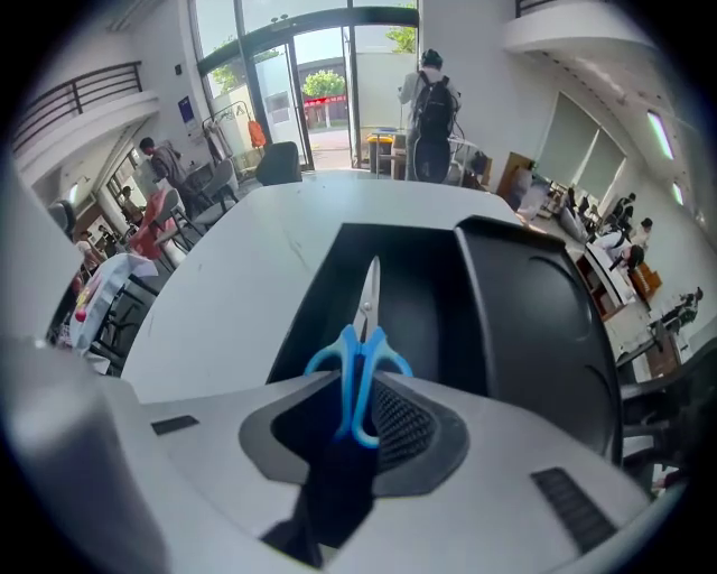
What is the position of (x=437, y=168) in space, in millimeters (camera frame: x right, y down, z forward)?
(717, -1126, 1316)

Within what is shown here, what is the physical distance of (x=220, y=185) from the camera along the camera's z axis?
1147 millimetres

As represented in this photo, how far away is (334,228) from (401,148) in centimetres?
242.4

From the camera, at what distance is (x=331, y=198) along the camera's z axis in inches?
14.23

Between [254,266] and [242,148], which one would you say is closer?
[254,266]

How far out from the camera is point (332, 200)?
0.36 metres

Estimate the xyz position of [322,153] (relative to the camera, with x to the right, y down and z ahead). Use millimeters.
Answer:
(-700, -2434, 2522)

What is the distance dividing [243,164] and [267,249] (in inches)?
154.34

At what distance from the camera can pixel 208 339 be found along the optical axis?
0.18 metres

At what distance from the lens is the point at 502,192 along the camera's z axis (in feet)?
7.95

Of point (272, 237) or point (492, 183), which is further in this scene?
point (492, 183)

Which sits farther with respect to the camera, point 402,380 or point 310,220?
point 310,220

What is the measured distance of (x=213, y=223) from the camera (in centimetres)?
108.4

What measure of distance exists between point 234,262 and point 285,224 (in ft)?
0.39

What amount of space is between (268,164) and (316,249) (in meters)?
1.14

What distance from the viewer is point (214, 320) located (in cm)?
19.2

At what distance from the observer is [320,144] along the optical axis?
238.6 cm
